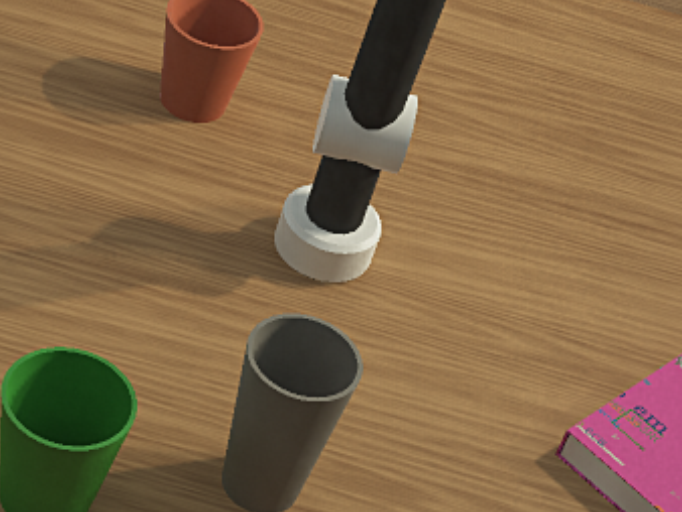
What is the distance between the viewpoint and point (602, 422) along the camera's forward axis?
1338 millimetres

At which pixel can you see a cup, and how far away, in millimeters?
(202,67), 1446 millimeters

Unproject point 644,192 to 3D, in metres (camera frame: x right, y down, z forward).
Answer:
(0.228, -0.048, 1.566)

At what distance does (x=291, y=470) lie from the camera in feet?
3.97

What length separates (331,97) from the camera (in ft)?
4.34

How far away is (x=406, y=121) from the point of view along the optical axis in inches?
52.23

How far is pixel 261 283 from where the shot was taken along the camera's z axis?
1.39 metres

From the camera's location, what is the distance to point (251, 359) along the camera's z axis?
1171 millimetres

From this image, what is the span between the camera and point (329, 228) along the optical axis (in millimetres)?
1385

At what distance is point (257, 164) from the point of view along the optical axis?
1.47 metres
